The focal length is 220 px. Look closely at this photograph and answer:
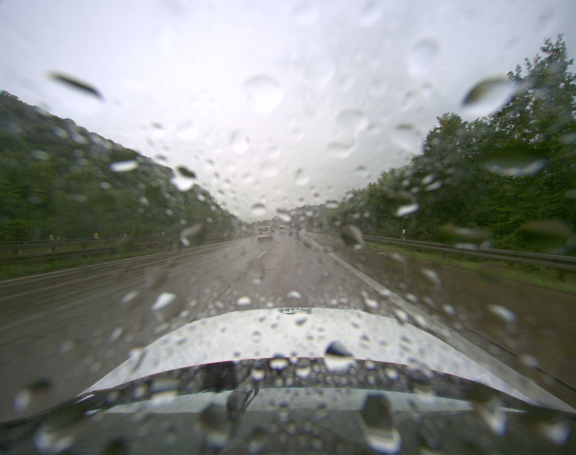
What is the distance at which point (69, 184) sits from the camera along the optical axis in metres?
46.1

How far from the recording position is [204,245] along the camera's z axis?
24659 millimetres

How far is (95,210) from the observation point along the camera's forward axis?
3986cm

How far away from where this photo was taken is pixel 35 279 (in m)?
8.45

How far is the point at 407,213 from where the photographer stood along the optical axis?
19.2 metres

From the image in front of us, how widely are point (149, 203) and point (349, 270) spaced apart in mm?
62526

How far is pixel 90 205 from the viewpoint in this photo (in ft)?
132

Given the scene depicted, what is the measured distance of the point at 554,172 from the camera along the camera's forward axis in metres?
10.2

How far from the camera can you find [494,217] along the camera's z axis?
1232 cm

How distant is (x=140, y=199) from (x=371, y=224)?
60.7 meters

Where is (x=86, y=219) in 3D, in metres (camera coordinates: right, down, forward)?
(-34.19, -1.07, 35.89)

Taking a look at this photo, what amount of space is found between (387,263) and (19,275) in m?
14.2

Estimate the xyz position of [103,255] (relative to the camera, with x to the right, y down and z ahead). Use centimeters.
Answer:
(-1132, 175, 1291)

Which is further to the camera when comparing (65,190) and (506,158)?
(65,190)

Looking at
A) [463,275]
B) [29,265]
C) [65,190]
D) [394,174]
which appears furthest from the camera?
[65,190]

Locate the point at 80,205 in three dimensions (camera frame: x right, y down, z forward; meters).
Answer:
(-38.94, -3.76, 39.64)

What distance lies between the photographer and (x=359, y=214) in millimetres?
36993

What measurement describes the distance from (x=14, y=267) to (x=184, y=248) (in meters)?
12.4

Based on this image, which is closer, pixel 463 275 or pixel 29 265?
pixel 463 275

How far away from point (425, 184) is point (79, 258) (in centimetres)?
2184

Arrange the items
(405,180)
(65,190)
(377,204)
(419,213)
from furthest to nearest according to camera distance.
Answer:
(65,190), (377,204), (405,180), (419,213)

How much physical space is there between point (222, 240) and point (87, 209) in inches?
1120

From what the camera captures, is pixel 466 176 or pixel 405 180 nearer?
pixel 466 176
